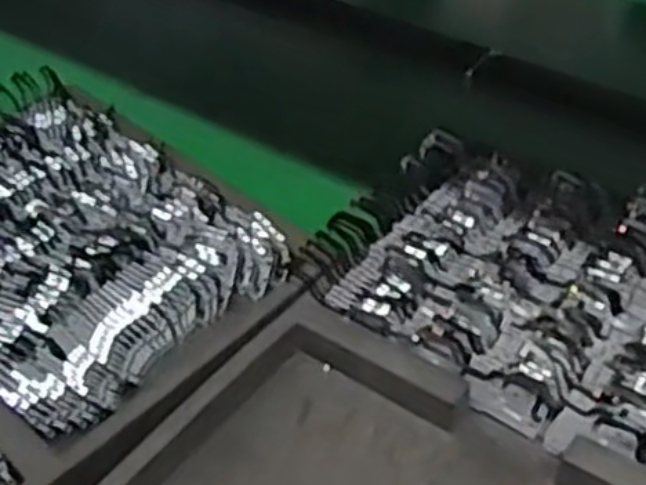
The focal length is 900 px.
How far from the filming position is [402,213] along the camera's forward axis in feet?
1.93

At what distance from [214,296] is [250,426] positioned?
95mm

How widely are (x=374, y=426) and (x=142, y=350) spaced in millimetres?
145

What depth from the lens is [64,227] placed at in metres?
0.59

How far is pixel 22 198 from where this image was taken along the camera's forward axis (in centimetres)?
60.7

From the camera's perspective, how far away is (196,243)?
0.57m

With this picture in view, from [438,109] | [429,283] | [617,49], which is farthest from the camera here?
[438,109]

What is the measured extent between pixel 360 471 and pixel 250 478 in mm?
60

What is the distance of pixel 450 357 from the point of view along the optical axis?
0.50 m

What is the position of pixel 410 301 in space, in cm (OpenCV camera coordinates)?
(5.1, 3.6, 52.0)

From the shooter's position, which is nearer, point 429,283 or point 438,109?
point 429,283

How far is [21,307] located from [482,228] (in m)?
0.29

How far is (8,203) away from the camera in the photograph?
60.5 cm

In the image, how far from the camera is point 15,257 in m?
0.57

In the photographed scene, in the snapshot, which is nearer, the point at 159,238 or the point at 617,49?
the point at 159,238

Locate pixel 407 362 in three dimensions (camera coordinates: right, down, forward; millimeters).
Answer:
(48, 69, 498)

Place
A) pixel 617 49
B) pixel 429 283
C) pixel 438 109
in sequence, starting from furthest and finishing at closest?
1. pixel 438 109
2. pixel 617 49
3. pixel 429 283

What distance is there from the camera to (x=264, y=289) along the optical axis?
563 mm

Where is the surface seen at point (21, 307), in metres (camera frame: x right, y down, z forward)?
(-0.180, 0.040, 0.532)

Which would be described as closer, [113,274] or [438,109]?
[113,274]

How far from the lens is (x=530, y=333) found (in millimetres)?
512

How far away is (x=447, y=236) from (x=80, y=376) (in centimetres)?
23.7

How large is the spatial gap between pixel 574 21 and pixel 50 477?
0.90 m
